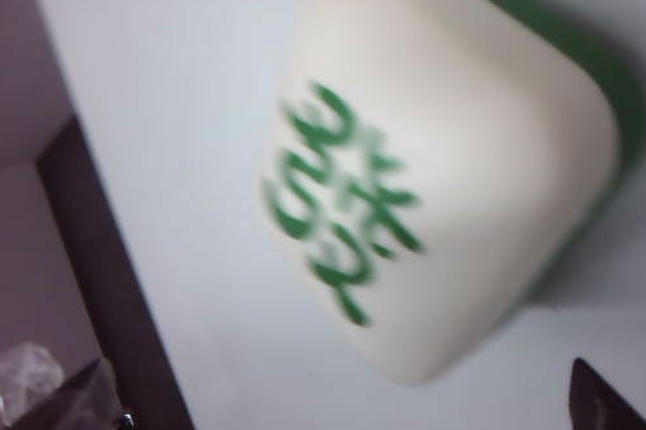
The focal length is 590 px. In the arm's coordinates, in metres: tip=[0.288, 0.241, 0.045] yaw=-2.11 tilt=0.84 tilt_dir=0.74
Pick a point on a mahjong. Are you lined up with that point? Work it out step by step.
Mahjong: at (438, 164)
Going straight down, the gripper lands at: (511, 266)
Gap right in the picture ≈ -0.012 m
Gap up in the picture ≈ 0.022 m
Picture right, in the arm's axes = (cos(yaw), sin(yaw)) = (cos(-2.11), sin(-2.11)) = (-0.513, -0.858)
Picture up, in the arm's axes = (-sin(yaw), cos(yaw)) = (0.858, -0.513)
Move = gap right * picture right + gap up * picture up = -0.012 * (-0.513, -0.858) + 0.022 * (0.858, -0.513) = (0.025, -0.001) m
Target = tip + move = (0.288, 0.241) + (0.025, -0.001) = (0.313, 0.240) m
Length of the move = sqrt(0.025^2 + (-0.001)^2) = 0.025 m
Lined up (within 0.02 m)? 0.025 >= 0.02, so no
